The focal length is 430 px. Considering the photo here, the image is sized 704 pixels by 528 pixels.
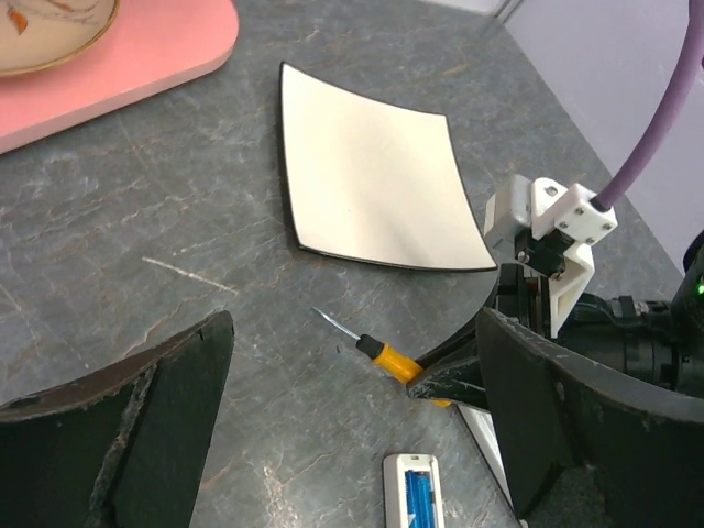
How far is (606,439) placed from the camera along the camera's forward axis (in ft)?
0.231

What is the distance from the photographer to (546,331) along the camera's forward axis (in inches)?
8.98

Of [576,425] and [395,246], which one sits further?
[395,246]

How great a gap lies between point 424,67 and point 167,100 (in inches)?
14.71

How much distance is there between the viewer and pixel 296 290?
0.341 m

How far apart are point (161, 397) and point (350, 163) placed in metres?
0.355

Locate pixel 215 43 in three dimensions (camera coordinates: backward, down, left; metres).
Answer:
(-0.386, -0.200, 0.130)

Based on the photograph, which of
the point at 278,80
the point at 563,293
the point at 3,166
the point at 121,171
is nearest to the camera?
the point at 563,293

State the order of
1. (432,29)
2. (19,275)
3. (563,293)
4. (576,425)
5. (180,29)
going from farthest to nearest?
(432,29) > (180,29) > (19,275) > (563,293) > (576,425)

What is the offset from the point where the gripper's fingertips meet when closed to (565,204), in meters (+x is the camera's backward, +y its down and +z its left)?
(-0.036, -0.046, -0.092)

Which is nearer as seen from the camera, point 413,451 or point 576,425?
point 576,425

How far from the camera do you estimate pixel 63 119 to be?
0.291 m

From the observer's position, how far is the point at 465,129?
57.9 centimetres

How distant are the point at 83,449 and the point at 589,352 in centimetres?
23.8

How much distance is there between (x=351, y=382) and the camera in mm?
328

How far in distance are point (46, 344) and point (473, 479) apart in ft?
1.023

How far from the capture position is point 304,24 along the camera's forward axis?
515mm

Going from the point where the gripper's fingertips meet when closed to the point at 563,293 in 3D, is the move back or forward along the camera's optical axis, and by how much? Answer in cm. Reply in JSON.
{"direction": "forward", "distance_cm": 6.6}

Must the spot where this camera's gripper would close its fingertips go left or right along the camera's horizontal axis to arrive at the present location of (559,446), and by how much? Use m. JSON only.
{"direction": "right", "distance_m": 0.043}

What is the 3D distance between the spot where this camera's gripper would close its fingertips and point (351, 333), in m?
0.201

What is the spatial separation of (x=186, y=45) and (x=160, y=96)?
0.050 metres

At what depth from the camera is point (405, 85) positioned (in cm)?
55.9

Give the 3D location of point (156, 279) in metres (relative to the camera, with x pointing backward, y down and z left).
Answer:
(-0.294, 0.010, 0.138)

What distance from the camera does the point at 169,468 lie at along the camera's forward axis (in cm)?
9.9

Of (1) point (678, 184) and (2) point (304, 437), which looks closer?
(2) point (304, 437)

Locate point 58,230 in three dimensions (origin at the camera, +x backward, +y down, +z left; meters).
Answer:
(-0.278, -0.023, 0.196)

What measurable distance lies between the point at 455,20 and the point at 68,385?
815 mm
